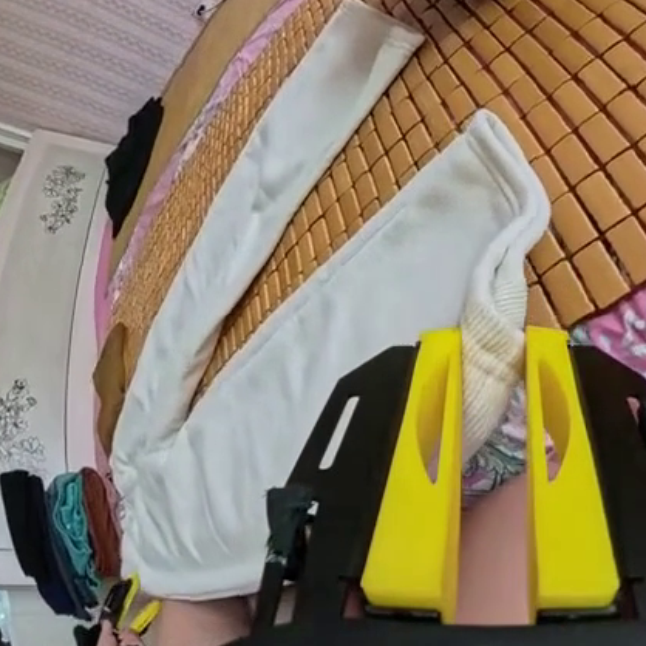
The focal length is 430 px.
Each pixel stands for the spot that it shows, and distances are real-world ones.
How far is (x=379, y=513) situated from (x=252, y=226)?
48.7cm

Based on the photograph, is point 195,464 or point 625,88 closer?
point 625,88

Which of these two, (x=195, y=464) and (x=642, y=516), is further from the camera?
(x=195, y=464)

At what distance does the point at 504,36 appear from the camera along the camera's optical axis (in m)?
0.28

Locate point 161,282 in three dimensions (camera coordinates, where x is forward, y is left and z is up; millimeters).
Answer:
(886, 331, 81)

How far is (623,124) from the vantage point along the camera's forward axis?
19.0cm

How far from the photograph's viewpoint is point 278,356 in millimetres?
421

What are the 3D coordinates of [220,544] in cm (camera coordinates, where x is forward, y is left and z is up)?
(49.7, 14.0, -25.8)

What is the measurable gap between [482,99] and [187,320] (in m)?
0.53

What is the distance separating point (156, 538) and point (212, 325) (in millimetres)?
372

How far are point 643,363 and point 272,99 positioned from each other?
63.2cm

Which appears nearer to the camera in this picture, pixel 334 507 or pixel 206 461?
pixel 334 507

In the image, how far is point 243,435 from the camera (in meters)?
0.46

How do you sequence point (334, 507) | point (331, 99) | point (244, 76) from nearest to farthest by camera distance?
1. point (334, 507)
2. point (331, 99)
3. point (244, 76)

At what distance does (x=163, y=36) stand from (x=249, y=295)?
1675 mm

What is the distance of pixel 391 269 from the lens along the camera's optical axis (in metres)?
0.31

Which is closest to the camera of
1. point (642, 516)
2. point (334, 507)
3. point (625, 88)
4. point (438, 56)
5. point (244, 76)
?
point (642, 516)

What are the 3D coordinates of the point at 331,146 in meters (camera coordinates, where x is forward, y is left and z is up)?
(0.418, 0.000, 0.173)

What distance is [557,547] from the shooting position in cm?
5.5

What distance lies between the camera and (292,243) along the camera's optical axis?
17.91 inches

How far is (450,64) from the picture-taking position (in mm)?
319

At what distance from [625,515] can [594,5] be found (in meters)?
0.33

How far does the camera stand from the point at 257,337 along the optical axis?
1.499 ft
